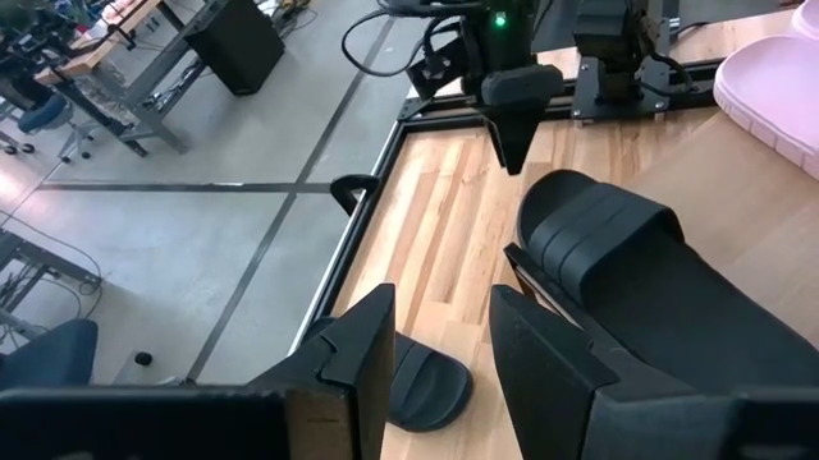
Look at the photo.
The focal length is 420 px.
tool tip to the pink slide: 420 millimetres
